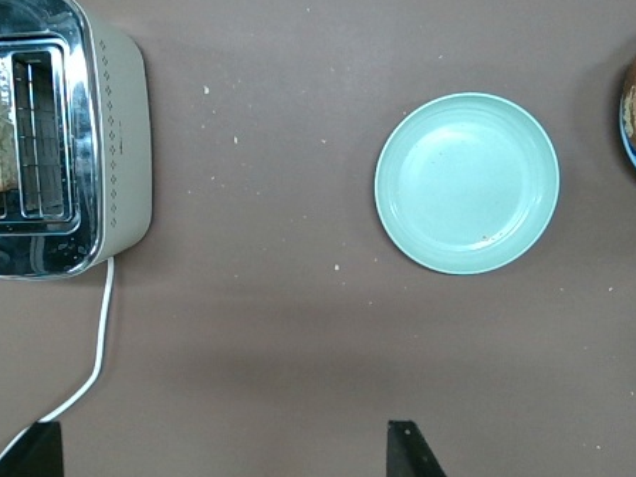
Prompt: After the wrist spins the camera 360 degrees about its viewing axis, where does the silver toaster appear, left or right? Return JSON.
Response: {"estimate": "left"}

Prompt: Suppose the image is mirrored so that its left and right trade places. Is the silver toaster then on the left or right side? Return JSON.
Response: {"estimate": "right"}

